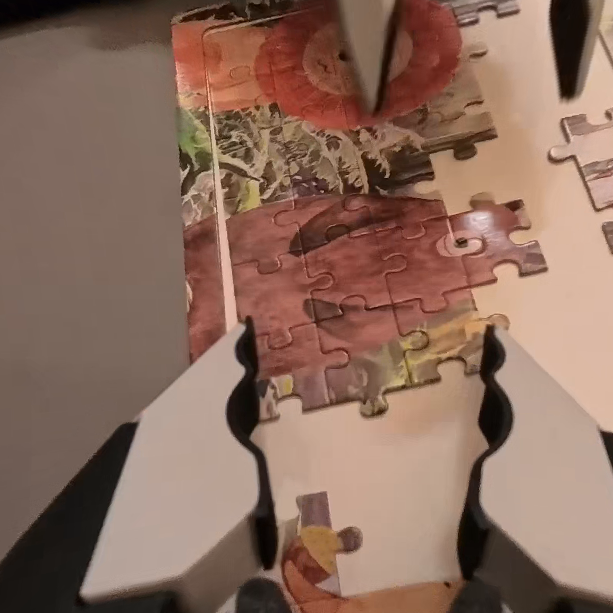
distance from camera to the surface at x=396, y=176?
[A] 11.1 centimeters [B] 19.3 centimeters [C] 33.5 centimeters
[B] 19.3 centimeters
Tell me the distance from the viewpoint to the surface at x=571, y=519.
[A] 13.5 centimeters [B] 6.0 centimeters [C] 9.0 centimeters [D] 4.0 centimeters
[B] 6.0 centimeters
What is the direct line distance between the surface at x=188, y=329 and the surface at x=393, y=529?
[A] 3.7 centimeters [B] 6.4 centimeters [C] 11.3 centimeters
[C] 11.3 centimeters
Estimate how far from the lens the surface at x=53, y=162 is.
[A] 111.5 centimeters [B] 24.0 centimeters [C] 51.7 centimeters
[B] 24.0 centimeters
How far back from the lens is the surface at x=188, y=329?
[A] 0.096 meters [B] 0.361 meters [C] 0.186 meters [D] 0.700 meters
[C] 0.186 meters
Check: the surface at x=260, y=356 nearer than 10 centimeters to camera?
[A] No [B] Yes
[A] No
